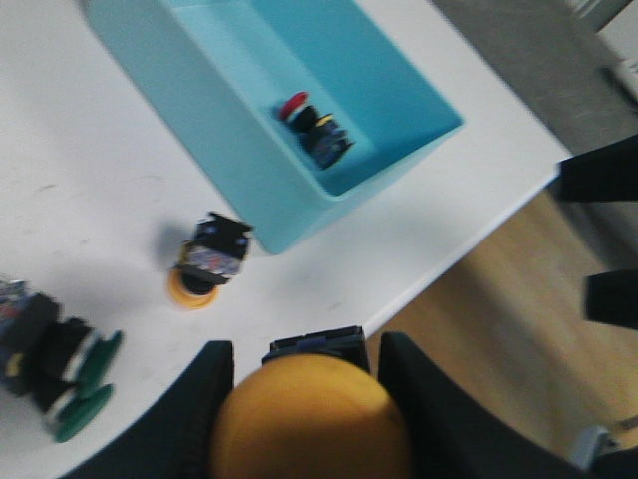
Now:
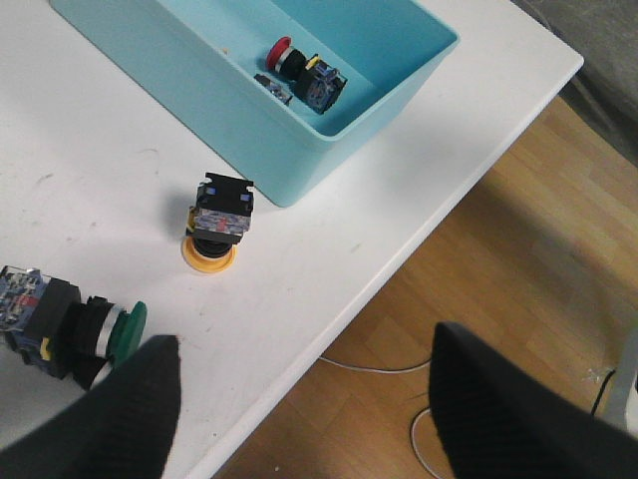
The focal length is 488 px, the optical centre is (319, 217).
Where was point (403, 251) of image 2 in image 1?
[380, 318]
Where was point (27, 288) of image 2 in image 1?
[10, 299]
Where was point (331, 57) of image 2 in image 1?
[342, 118]
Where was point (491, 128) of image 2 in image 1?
[479, 211]
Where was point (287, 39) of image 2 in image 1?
[305, 94]
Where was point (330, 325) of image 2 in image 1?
hidden
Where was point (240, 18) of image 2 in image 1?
[262, 65]
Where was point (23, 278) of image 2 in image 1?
[6, 288]
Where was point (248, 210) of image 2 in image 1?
[242, 254]
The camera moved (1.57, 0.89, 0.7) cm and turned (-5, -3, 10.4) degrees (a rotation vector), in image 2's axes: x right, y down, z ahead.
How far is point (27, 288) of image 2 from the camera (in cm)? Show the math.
In image 1: (10, 299)
Lens distortion: small
With the camera's turn undone = (10, 299) rotated by (5, 3, -10.4) degrees = (64, 304)
Disparity in x = 64 - 27 = 37 px
Pixels from centre = 64 - 319 = -255 px
Depth = (focal length × move right - pixels from centre × move ahead) / disparity = (488 × 1.57 - (-255) × 0.7) / 37 = (766.16 - (-178.5)) / 37 = 944.66 / 37 = 25.5 cm
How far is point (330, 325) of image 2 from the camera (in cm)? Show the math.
In image 1: hidden, so can't triangulate
Depth ≈ 37.1 cm
